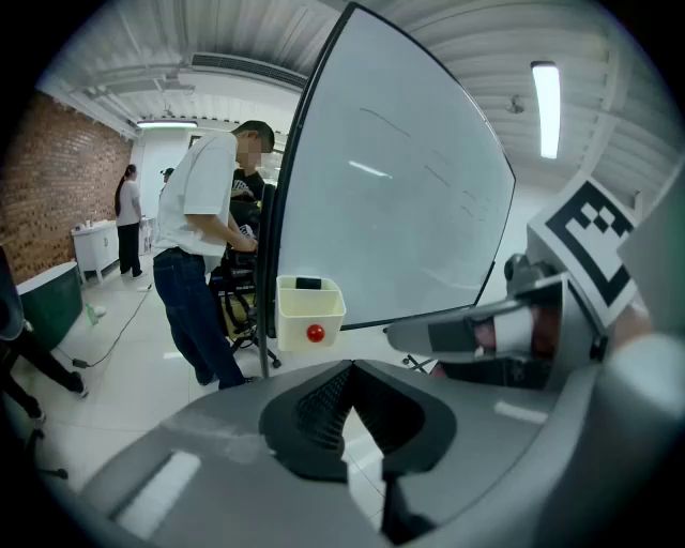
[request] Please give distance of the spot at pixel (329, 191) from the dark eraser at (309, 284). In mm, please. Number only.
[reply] 191
